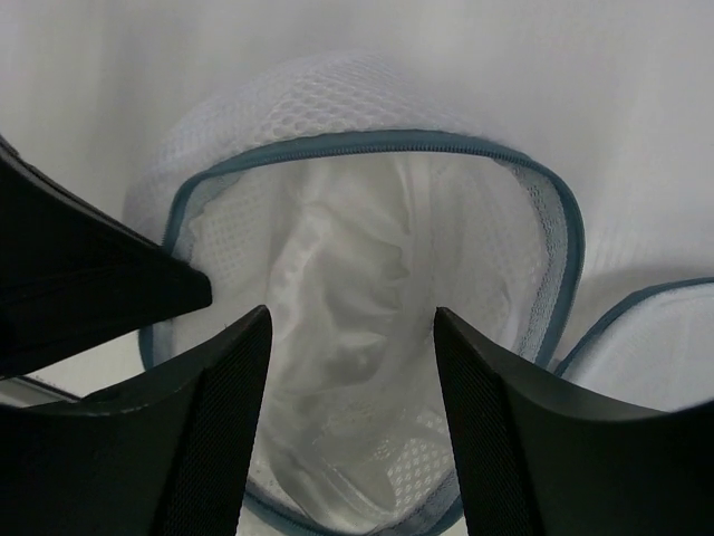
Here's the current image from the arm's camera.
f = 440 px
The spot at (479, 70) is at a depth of 20.1 cm.
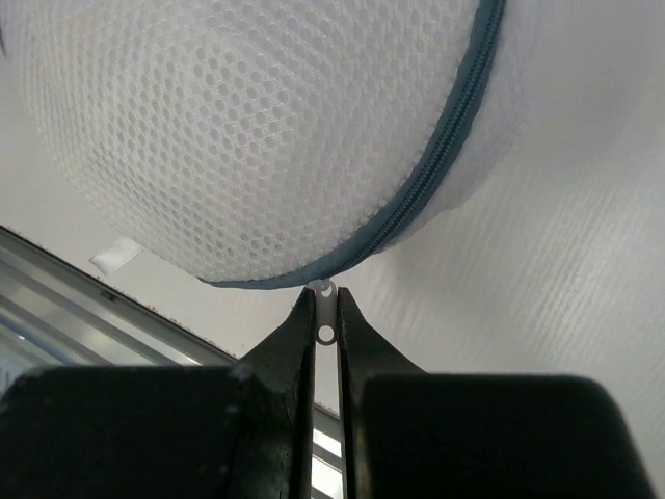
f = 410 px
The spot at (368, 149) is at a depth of 12.6 cm.
